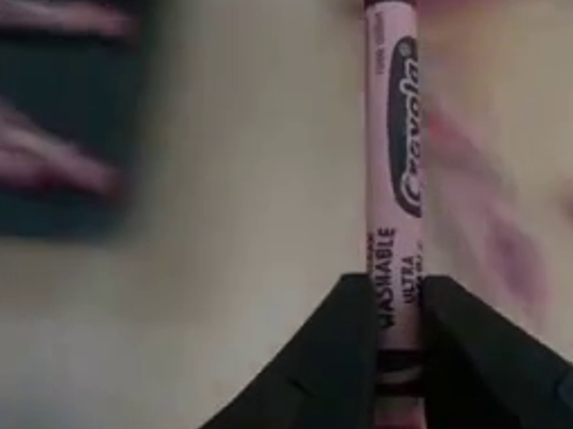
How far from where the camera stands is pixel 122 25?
21.0 centimetres

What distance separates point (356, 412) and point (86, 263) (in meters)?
0.138

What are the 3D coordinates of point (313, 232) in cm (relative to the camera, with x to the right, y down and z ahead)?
(0.7, 0.4, 18.9)

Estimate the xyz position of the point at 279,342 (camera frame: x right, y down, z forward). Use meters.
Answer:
(-0.001, 0.031, 0.182)

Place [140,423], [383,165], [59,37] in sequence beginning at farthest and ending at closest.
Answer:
[59,37] → [140,423] → [383,165]

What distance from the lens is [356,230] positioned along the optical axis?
188 millimetres

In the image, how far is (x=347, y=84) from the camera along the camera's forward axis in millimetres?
201

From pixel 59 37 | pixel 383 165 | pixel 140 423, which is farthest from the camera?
pixel 59 37

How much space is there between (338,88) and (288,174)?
28 mm

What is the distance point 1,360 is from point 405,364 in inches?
4.95

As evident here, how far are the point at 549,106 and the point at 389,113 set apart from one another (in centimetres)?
10.5

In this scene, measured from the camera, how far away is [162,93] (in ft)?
0.670

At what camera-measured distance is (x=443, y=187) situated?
18.9cm

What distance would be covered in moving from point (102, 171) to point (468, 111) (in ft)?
0.325

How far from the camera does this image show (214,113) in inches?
7.92

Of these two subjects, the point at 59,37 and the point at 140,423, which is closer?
the point at 140,423

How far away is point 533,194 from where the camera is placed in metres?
0.187

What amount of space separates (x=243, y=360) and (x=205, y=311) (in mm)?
16

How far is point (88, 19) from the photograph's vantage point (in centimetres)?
20.6

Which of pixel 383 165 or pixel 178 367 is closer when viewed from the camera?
pixel 383 165

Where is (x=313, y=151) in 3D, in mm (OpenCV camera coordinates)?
(7, -17, 196)

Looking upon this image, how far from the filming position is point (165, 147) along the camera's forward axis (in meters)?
0.199
